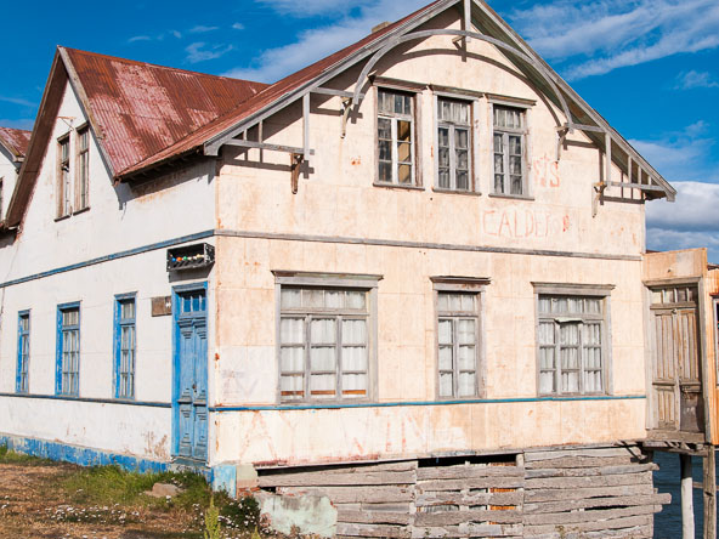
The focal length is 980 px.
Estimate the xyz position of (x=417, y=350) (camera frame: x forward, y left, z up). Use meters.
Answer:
(15.93, -0.94, -1.32)

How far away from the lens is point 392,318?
1575 cm

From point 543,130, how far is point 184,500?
30.1 feet

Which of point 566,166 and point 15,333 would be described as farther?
point 15,333

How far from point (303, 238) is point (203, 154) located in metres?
1.96

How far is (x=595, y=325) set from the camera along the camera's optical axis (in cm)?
1811

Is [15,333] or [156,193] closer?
[156,193]

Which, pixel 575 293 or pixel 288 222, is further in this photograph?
pixel 575 293

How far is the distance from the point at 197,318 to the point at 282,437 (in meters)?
2.22

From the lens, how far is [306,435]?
14700mm

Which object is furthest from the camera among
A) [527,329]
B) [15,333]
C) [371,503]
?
[15,333]

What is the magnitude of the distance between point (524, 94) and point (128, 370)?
8569mm

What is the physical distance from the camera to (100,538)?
1161 centimetres

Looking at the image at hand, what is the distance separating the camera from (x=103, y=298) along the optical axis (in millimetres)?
17883

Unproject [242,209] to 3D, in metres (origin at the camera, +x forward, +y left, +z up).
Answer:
(14.52, 1.74, 0.89)

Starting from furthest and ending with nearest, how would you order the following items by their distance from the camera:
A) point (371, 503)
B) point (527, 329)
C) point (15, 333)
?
point (15, 333) > point (527, 329) > point (371, 503)

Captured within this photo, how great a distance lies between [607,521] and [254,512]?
7.13m

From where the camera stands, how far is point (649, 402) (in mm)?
18255

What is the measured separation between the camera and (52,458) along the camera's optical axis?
1940 centimetres

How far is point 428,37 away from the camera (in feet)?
54.1

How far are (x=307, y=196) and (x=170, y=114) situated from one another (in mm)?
5075

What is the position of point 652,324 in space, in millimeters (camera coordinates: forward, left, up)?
(18308, -5502, -1036)

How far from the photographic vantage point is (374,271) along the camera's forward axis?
15.6 metres
